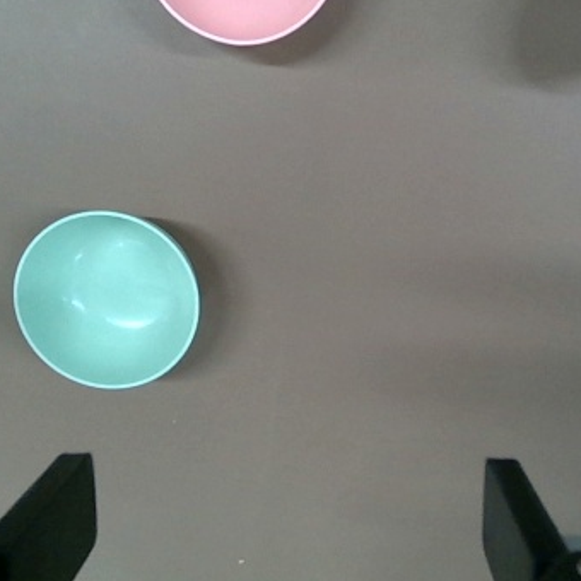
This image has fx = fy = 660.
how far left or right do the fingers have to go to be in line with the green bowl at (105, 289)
17.2 cm left
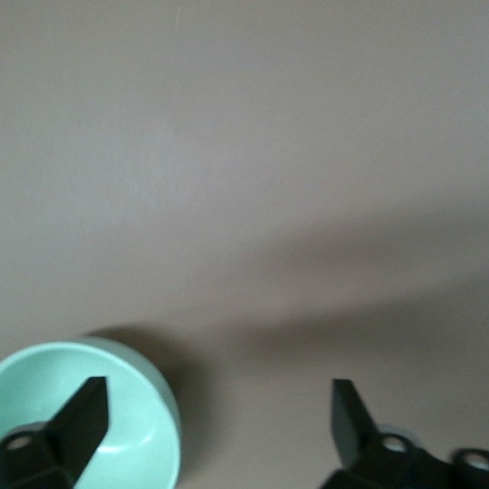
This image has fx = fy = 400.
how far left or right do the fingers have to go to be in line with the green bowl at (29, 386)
14.4 cm left
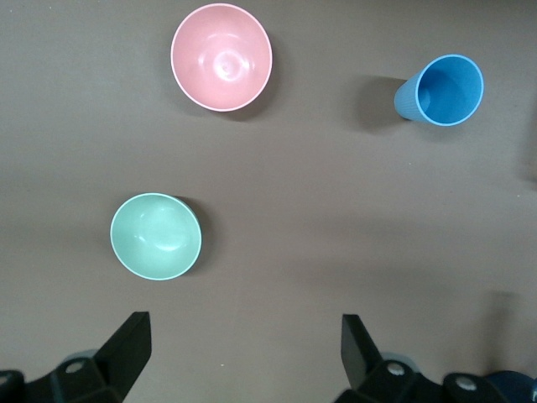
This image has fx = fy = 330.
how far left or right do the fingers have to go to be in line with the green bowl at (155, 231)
17.3 cm left
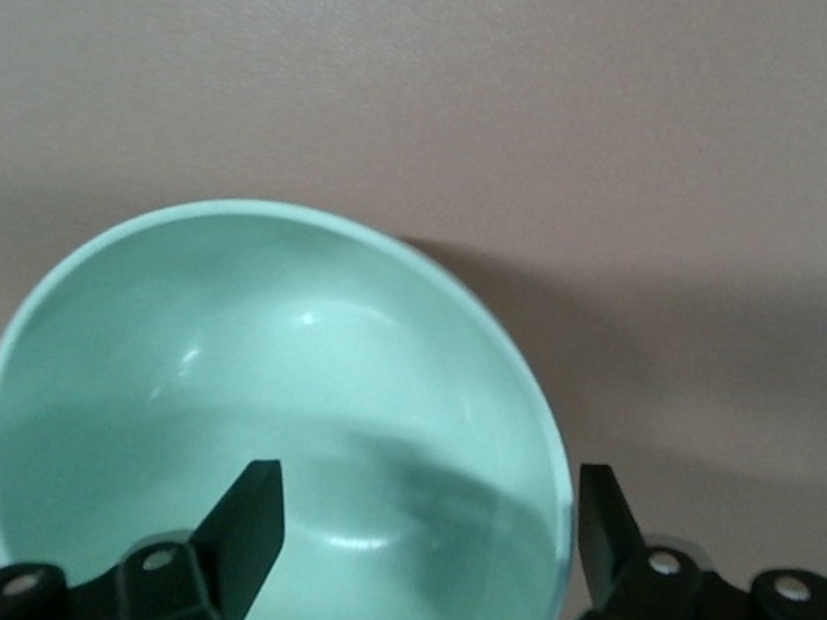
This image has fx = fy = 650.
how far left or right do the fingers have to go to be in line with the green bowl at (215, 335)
6.1 cm left
